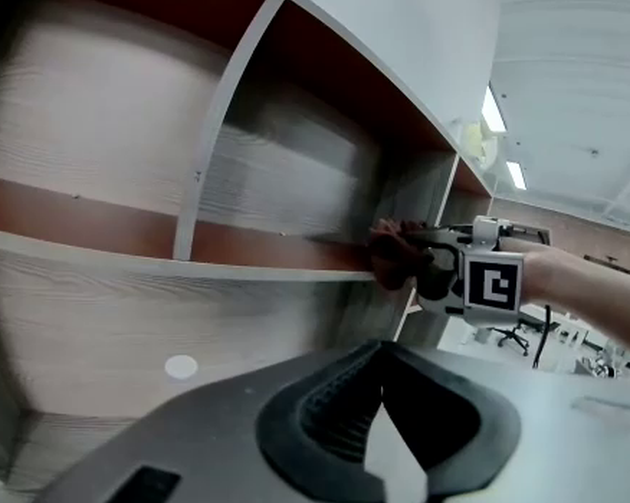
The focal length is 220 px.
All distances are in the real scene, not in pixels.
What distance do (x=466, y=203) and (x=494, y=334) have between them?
10.100ft

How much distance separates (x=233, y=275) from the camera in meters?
0.173

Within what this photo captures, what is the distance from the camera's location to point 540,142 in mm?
1796

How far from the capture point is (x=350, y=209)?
0.373 meters

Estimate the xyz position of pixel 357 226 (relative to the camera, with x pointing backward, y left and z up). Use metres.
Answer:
(-0.394, -0.077, 0.047)

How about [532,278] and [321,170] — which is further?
[321,170]

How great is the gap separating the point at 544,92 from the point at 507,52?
67.7 cm

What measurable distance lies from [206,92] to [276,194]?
0.156 metres

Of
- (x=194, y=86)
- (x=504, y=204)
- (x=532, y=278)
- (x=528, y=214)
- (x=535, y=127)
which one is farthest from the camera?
(x=504, y=204)

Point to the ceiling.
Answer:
[601,85]

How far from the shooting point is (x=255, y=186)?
28.4 centimetres

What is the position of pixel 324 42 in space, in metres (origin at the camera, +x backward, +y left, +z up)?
(-0.150, 0.004, 0.188)

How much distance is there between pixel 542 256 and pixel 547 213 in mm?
5593

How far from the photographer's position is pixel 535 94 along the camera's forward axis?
1170 mm

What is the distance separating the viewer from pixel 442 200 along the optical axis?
0.947 ft

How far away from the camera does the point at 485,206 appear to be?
424mm

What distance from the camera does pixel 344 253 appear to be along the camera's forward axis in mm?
311

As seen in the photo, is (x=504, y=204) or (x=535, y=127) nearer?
(x=535, y=127)
